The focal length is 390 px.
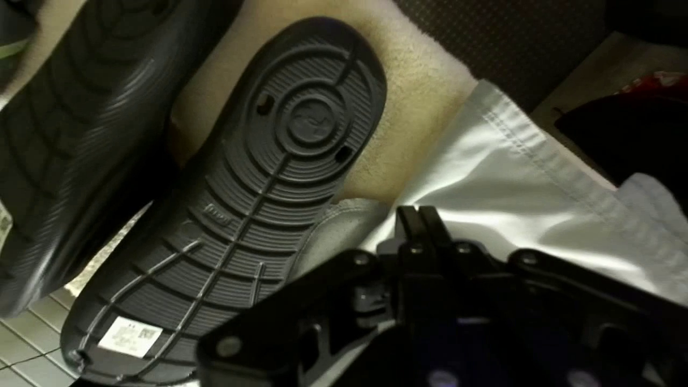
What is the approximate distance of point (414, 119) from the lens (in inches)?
10.14

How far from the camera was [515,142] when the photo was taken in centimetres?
22.9

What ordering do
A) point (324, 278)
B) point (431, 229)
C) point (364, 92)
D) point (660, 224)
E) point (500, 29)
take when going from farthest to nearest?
point (500, 29) → point (660, 224) → point (364, 92) → point (431, 229) → point (324, 278)

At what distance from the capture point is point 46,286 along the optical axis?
0.818ft

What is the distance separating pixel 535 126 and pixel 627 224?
0.087m

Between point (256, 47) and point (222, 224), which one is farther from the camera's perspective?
point (256, 47)

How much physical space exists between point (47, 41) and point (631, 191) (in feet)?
1.408

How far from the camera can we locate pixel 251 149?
8.90 inches

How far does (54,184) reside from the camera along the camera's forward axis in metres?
0.231

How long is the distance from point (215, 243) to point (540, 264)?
18.7 centimetres

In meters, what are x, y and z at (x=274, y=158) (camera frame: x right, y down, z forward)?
(-0.042, -0.021, 0.230)

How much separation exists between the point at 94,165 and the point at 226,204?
81mm

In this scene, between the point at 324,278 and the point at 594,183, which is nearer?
the point at 324,278

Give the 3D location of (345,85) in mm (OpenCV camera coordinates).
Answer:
(-1, -62, 224)

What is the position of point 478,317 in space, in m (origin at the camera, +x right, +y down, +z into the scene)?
(0.035, 0.032, 0.104)

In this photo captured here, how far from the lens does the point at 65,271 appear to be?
253mm

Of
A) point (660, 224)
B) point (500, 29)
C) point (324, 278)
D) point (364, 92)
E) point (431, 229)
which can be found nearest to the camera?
point (324, 278)

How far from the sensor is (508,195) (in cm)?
24.2

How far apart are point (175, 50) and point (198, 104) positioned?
70mm

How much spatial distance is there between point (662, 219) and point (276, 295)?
268 mm

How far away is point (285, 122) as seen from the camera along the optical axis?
0.225 meters

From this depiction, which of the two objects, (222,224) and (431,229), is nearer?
(431,229)

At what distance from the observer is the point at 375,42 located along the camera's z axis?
247 millimetres
